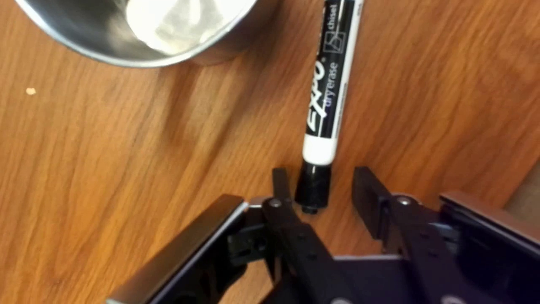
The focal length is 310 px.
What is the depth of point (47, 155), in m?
0.184
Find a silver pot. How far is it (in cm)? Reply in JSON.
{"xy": [219, 35], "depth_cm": 9.5}
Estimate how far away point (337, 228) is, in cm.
17.6
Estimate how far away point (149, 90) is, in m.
0.169
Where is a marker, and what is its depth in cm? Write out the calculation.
Location: (331, 71)
Endpoints: (309, 102), (343, 108)
Span in the image = √((343 − 309)² + (108 − 102)²) = 35 px
Actual span ≈ 1.7 cm
Distance = focal length × actual span / span in the image = 310 × 1.7 / 35 = 15.1 cm
